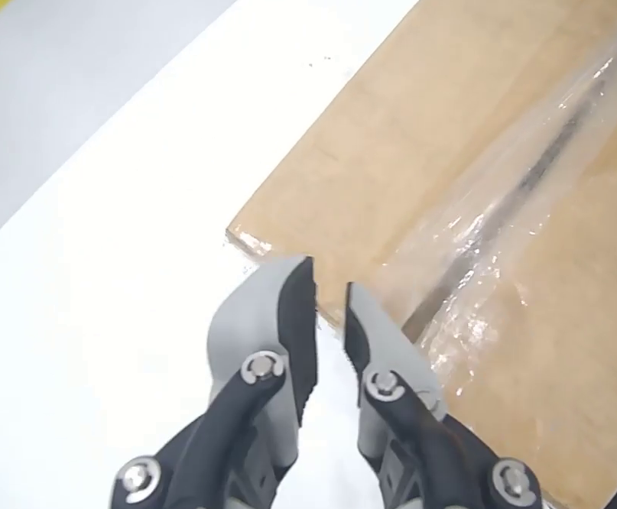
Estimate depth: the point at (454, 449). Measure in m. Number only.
0.069
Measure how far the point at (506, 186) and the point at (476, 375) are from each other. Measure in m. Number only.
0.101
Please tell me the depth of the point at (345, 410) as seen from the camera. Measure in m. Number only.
0.332
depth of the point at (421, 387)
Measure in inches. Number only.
3.4
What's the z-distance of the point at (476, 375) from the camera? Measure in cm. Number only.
16.6
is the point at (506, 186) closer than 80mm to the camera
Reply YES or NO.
NO
